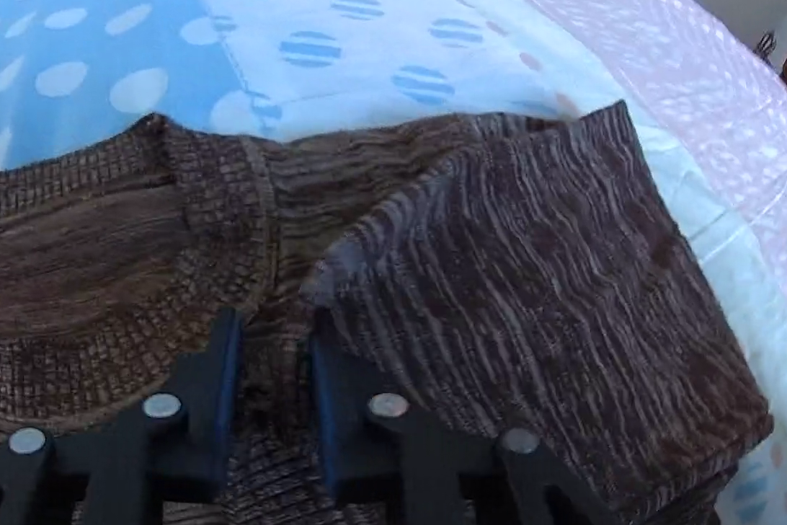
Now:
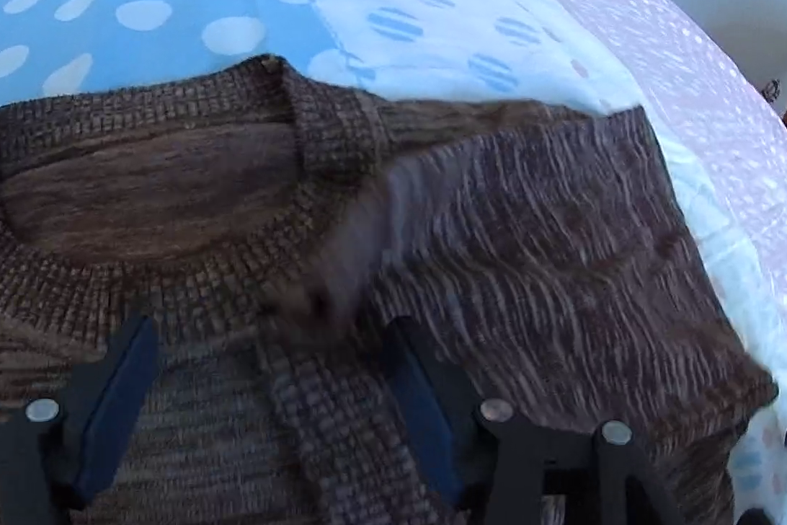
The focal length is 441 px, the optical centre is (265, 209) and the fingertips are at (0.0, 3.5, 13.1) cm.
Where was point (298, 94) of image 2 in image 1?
[178, 154]
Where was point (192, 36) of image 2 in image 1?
[102, 96]
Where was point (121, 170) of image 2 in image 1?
[25, 248]
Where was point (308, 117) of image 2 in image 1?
[189, 178]
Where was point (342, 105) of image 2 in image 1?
[227, 158]
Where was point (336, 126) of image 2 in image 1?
[219, 183]
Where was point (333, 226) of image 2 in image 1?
[215, 289]
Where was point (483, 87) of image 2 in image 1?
[408, 104]
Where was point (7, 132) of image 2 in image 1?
out of view
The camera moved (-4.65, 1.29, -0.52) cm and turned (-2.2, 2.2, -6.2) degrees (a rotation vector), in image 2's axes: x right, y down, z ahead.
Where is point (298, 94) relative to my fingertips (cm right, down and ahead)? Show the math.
Match in image 1: (178, 154)
Lens distortion: small
Without the rotation = (178, 154) rotated by (2.2, -2.2, 6.2) degrees = (167, 126)
Shift in x = 167 - 298 = -131 px
Pixels from centre = 167 - 265 = -98 px
Depth = (focal length · move right - pixels from centre · move ahead) / shift = (441 · (-4.65) - (-98) · (-0.52)) / (-131) = (-2050.65 - 50.96) / (-131) = -2101.61 / (-131) = 16.0 cm
Right of the camera = (x - centre x) · depth / focal length = (298 - 265) · 16.0 / 441 = 1.2 cm
Down from the camera = (y - centre y) · depth / focal length = (94 - 209) · 16.0 / 441 = -4.2 cm
Offset = (right, down, depth) - fingertips = (1.2, -4.2, 16.0) - (0.0, 3.5, 13.1) = (1.2, -7.7, 2.9) cm
Would closing now pinch that exact spot? no
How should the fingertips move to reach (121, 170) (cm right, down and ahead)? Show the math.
Match in image 1: (25, 248)
Lens distortion: too large to triangulate
Depth ≈ 15.4 cm
Right of the camera ≈ -5.2 cm
Down from the camera ≈ -1.4 cm
Offset = (right, down, depth) - fingertips = (-5.2, -1.4, 15.4) - (0.0, 3.5, 13.1) = (-5.2, -4.9, 2.3) cm
Would closing now pinch that exact spot? no
